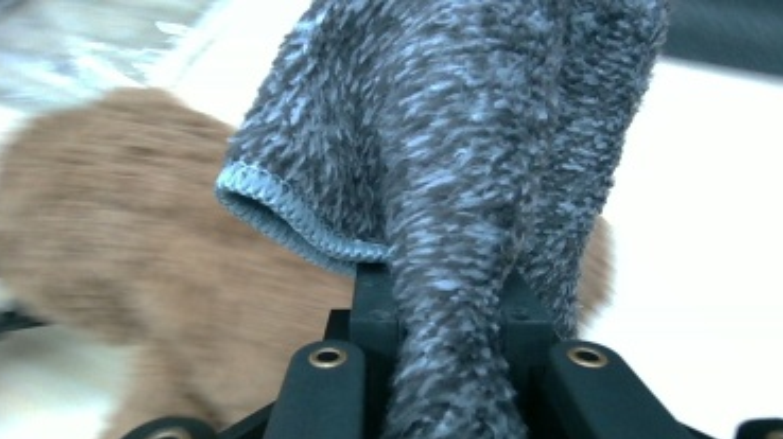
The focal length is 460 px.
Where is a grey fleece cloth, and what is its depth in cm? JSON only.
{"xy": [425, 149], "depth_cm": 8.5}
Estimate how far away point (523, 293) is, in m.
0.086
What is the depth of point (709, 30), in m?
0.387
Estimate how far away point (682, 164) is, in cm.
31.9
